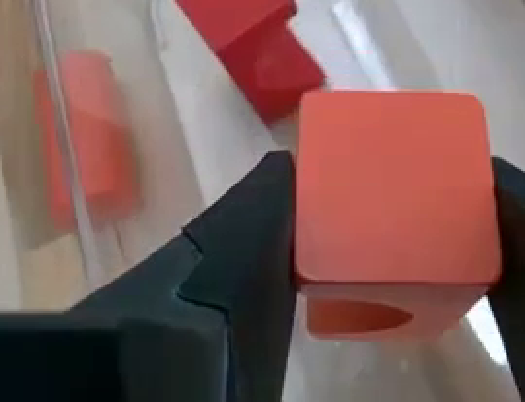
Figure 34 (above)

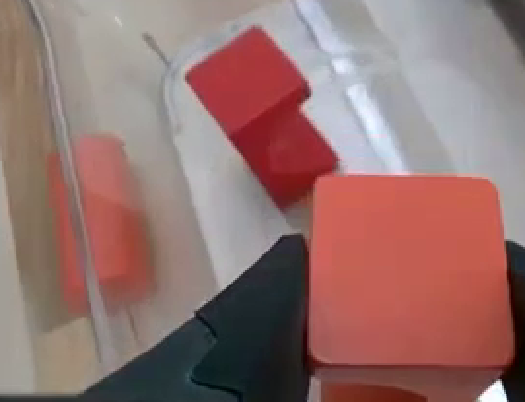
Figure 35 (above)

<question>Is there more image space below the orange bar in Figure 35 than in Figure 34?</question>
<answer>no</answer>
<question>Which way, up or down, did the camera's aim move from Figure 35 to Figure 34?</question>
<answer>down</answer>
